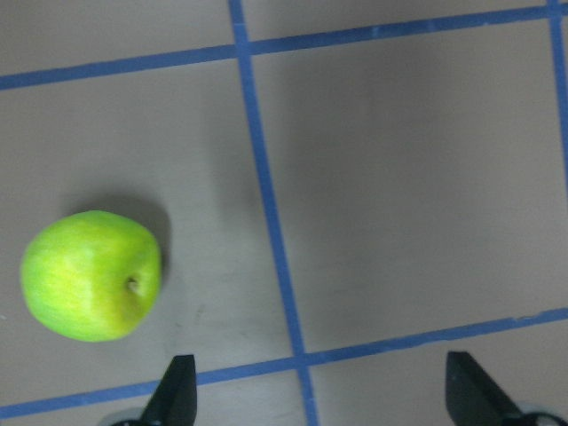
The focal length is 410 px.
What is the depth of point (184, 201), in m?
0.307
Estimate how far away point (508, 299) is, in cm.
33.1
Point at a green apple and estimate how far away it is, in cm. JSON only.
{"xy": [90, 271], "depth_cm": 22.9}
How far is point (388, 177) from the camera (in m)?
0.315
